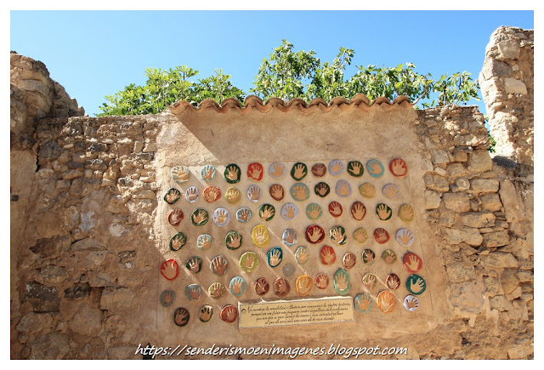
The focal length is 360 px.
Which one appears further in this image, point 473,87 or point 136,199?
point 473,87

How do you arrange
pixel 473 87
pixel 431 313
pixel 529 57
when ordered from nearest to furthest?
pixel 431 313 → pixel 529 57 → pixel 473 87

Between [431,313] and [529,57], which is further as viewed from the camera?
[529,57]

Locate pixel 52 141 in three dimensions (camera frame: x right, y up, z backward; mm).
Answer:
(-2452, 484, -4023)

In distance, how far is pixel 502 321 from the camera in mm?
3619

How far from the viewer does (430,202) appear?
3916 mm

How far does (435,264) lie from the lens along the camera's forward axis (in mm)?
3754

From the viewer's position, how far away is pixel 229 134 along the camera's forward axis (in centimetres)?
408

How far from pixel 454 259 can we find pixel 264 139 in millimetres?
2393

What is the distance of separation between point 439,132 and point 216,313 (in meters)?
3.16

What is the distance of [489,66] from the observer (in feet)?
14.3

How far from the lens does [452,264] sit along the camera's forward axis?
3.74 metres

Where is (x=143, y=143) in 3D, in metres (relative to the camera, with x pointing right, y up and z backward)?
(-1.46, 0.47, -4.07)

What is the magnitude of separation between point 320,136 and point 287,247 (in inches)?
51.7

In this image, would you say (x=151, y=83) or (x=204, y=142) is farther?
(x=151, y=83)

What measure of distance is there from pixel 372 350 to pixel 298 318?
0.78m

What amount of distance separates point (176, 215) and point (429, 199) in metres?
2.73

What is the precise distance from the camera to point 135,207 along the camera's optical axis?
3846 millimetres

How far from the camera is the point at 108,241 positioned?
3740 mm

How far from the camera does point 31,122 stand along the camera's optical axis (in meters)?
4.08

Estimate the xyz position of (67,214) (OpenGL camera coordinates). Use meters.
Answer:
(-2.16, -0.31, -3.80)

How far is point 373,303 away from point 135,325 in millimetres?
2346

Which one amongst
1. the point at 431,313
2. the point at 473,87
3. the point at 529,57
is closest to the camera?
the point at 431,313
